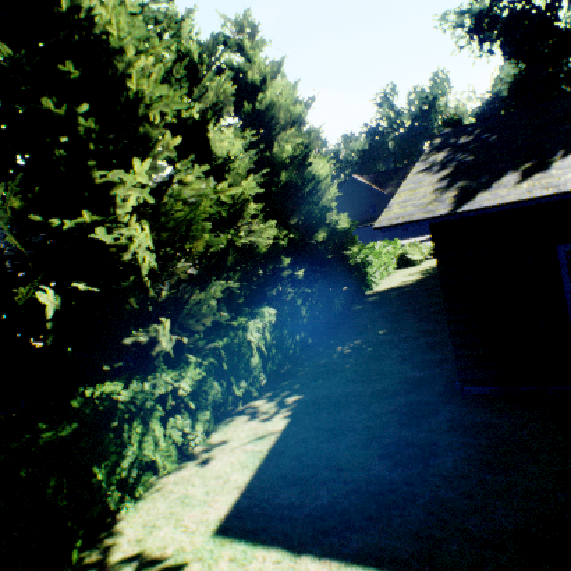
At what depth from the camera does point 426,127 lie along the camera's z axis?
7541cm

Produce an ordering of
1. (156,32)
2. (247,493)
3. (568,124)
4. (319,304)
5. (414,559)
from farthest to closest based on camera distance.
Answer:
(319,304), (156,32), (568,124), (247,493), (414,559)

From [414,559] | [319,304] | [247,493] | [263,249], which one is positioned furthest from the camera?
[319,304]

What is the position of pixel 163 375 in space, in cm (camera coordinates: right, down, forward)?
(-222, 162, 862)

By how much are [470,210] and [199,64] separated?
11307 mm

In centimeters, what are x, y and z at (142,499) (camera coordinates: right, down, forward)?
(-229, 345, 780)

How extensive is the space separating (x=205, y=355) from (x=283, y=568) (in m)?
4.87

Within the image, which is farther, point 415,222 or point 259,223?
point 259,223

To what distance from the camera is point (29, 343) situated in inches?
362

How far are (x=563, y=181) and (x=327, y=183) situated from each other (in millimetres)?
17349

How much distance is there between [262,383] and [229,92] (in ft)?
31.0

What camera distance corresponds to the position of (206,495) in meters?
7.44

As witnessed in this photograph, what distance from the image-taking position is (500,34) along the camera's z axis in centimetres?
2369

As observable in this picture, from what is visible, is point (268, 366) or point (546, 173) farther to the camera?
point (268, 366)

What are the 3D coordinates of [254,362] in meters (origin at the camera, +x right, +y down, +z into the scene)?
(-0.72, 1.83, 11.10)

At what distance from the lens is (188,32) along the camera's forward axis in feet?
48.7

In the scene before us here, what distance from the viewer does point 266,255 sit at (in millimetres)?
14483

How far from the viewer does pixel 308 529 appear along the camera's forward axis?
599 cm

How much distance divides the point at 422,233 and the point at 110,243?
194 ft

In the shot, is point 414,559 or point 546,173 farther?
point 546,173

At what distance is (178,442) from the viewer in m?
8.80

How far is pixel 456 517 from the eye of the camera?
551cm

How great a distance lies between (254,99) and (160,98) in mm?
8933
